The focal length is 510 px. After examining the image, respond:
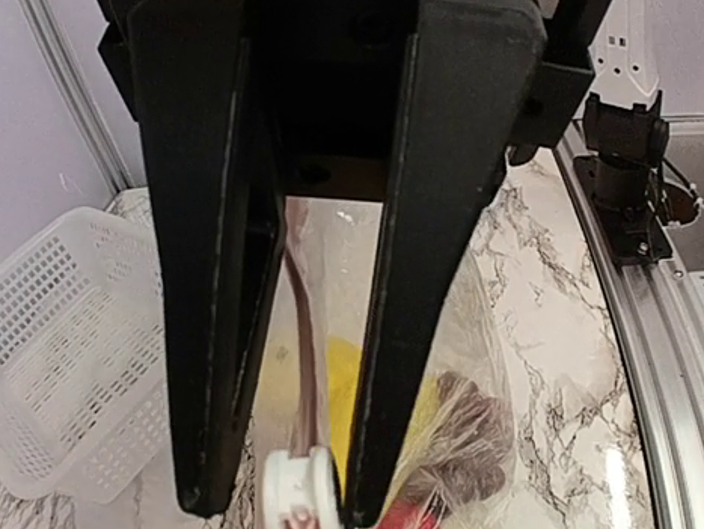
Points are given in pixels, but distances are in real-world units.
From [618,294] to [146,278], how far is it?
49.4cm

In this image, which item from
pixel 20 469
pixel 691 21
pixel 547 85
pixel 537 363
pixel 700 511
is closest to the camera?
pixel 547 85

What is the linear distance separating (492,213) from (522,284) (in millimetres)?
119

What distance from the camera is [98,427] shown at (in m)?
0.314

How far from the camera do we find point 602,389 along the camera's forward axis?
37.7cm

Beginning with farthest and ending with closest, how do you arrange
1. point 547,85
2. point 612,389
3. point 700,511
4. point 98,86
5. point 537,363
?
point 98,86
point 537,363
point 612,389
point 700,511
point 547,85

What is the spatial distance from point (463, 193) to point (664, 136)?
48.3 cm

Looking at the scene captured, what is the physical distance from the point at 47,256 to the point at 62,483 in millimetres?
366

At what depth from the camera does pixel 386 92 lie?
0.317 ft

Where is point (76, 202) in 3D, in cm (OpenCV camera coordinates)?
(-45.0, -10.2, 74.3)

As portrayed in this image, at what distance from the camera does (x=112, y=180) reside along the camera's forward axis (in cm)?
83.7

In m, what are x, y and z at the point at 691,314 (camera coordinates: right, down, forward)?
(0.319, 0.046, 0.405)

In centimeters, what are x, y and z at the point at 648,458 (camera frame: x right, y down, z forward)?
(22.7, 14.5, 32.2)

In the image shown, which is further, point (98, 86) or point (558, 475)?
point (98, 86)

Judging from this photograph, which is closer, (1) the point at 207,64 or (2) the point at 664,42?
(1) the point at 207,64

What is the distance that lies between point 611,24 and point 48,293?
0.684 meters

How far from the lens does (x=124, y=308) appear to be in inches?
22.39

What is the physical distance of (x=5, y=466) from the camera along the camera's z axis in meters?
0.300

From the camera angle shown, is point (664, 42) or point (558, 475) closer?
point (558, 475)

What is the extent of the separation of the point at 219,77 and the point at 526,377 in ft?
1.298

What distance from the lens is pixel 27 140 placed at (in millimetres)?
639

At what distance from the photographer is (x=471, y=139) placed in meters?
0.064

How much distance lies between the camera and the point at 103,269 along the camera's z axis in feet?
1.968
